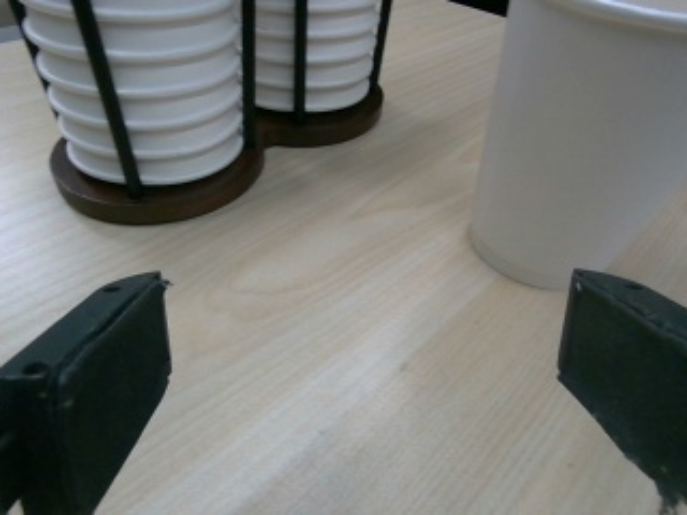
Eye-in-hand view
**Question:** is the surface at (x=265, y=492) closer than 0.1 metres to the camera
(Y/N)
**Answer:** N

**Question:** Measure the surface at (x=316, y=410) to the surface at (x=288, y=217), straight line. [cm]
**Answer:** 9.9 centimetres

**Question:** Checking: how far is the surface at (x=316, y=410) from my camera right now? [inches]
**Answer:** 5.8 inches

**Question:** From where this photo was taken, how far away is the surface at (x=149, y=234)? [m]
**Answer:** 0.203 metres

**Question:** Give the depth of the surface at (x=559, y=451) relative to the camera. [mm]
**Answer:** 145 millimetres

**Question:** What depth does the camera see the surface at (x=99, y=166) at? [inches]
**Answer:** 8.0 inches

